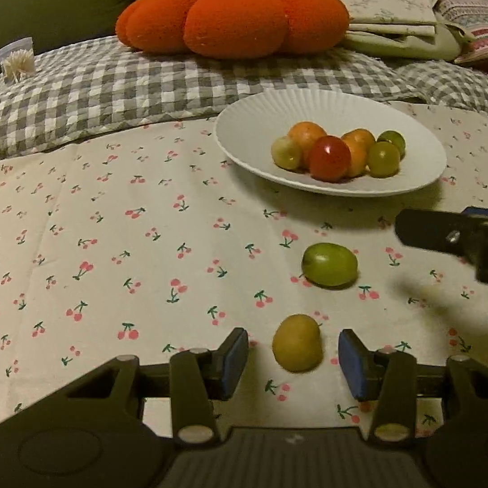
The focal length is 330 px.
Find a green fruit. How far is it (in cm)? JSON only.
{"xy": [330, 265], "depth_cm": 19.9}
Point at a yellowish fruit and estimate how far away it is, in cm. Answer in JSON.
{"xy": [297, 348], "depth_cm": 15.9}
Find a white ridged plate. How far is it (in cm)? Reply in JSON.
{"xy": [253, 118], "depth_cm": 31.2}
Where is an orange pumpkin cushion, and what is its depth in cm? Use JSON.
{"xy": [231, 19], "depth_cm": 31.5}
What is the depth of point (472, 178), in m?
0.324
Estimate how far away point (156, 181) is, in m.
0.272
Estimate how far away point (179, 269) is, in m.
0.211
